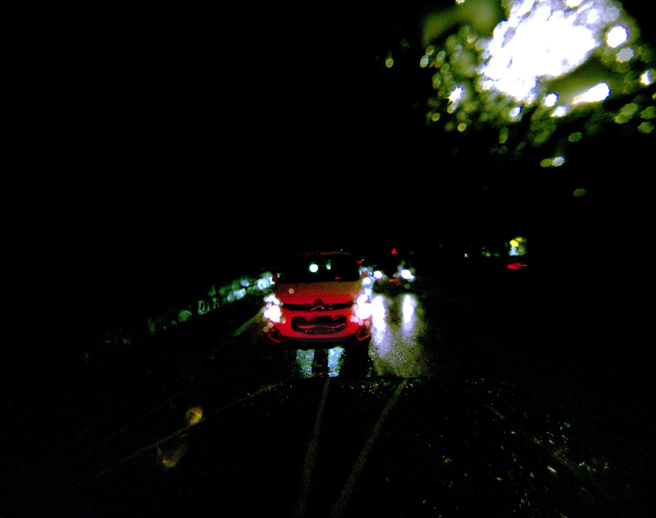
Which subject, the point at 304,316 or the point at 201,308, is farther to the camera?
the point at 201,308

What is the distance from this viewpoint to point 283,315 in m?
3.49

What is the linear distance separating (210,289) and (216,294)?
230 mm

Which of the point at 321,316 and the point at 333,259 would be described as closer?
the point at 321,316

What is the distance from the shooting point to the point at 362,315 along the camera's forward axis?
11.9 ft

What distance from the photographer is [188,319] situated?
5040mm

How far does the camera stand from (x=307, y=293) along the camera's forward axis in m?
4.03

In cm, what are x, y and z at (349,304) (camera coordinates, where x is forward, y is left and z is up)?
(365, -32, -69)

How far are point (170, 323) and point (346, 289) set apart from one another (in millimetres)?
3459

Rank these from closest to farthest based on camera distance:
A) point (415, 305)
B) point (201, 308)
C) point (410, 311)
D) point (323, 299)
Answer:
point (323, 299) < point (201, 308) < point (410, 311) < point (415, 305)

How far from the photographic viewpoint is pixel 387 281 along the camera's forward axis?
1114 centimetres

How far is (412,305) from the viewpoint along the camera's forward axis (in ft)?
26.0

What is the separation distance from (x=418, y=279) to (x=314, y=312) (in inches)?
601

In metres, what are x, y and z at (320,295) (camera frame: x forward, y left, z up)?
(3.90, 0.15, -0.57)

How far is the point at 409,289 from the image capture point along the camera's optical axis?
11.1 meters

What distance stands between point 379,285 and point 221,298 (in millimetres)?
7231

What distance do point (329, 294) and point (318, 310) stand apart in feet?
1.60

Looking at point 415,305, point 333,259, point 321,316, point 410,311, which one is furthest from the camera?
point 415,305

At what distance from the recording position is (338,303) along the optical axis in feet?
11.9

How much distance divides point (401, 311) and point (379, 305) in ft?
3.67

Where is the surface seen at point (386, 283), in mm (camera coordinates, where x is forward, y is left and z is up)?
(11154, -2751, -1072)

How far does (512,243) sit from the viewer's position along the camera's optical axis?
2703 inches
